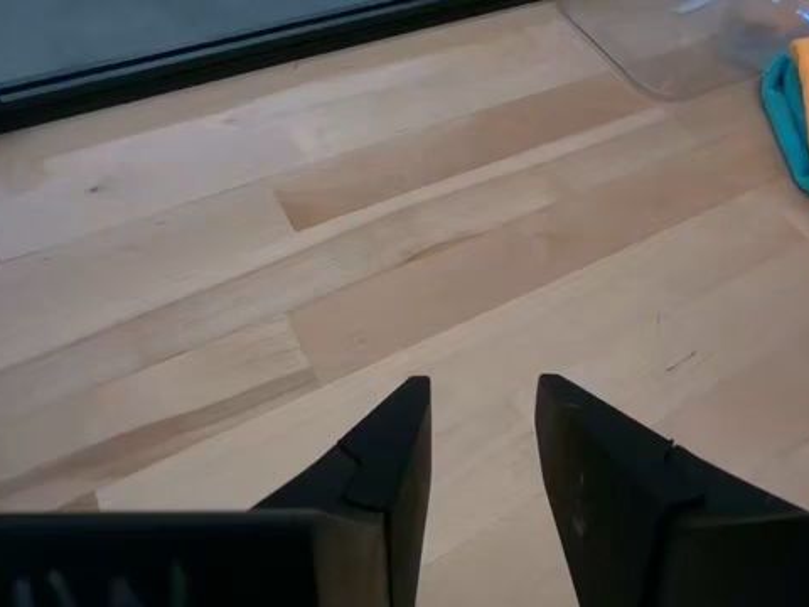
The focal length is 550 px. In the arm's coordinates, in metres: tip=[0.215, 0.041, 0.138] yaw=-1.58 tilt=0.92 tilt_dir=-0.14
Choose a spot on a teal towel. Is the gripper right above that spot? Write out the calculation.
Teal towel: at (786, 125)
Spot straight below the gripper: (393, 538)
Gap right in the image: about 0.273 m
Gap up in the image: about 0.281 m
Image right, in the arm's axes = (cos(yaw), sin(yaw)) = (cos(-1.58), sin(-1.58)) = (-0.009, -1.000)
Image up, in the arm's axes = (-sin(yaw), cos(yaw)) = (1.000, -0.009)
Move = gap right * image right + gap up * image up = 0.273 * (-0.009, -1.000) + 0.281 * (1.000, -0.009) = (0.279, -0.276) m
Target = tip + move = (0.215, 0.041) + (0.279, -0.276) = (0.494, -0.235) m
Length of the move = sqrt(0.279^2 + (-0.276)^2) = 0.392 m
Lined up (within 0.02 m)? 0.392 >= 0.02, so no
